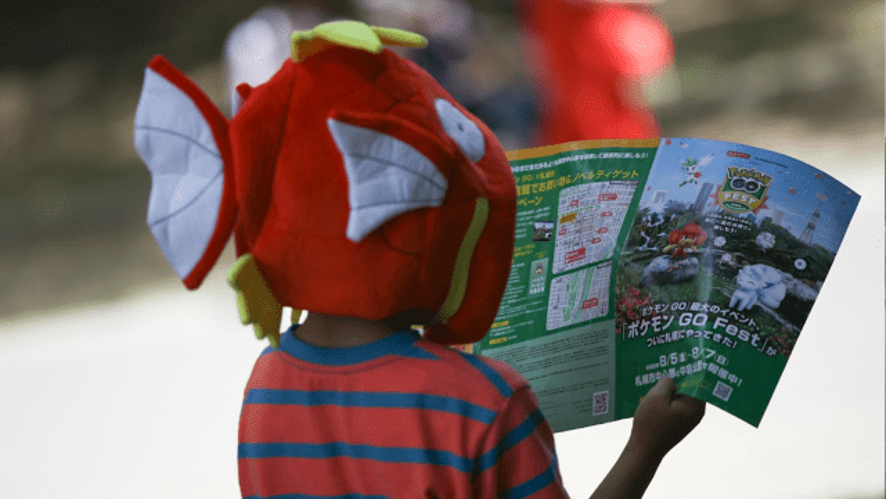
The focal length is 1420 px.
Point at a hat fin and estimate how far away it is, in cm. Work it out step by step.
Location: (184, 169)
Opposite edges: (165, 58), (201, 280)
Size in pixels = sqrt((201 - 165)^2 + (280 - 58)^2) = 225 px
True size ≈ 20.7 cm
Depth = focal length * true size / size in pixels = 1420 * 20.7 / 225 = 130.6 cm
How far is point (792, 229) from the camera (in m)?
1.402
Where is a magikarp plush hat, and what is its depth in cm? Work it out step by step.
Location: (332, 187)
Opposite edges: (136, 132), (512, 237)
Size in pixels = sqrt((512 - 136)^2 + (237 - 132)^2) = 390 px
True size ≈ 36.1 cm
Depth = focal length * true size / size in pixels = 1420 * 36.1 / 390 = 131.4 cm
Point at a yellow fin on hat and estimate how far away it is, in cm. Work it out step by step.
Location: (350, 38)
Opposite edges: (292, 40), (425, 38)
Size in pixels = sqrt((425 - 292)^2 + (40 - 38)^2) = 133 px
True size ≈ 12.0 cm
Depth = focal length * true size / size in pixels = 1420 * 12.0 / 133 = 128.1 cm
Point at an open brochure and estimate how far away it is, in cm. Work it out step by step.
Location: (662, 272)
Opposite edges: (463, 347), (853, 211)
Size in pixels = sqrt((853 - 463)^2 + (347 - 211)^2) = 413 px
True size ≈ 42.6 cm
Depth = focal length * true size / size in pixels = 1420 * 42.6 / 413 = 146.5 cm
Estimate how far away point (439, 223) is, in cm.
130.3
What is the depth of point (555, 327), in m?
1.503
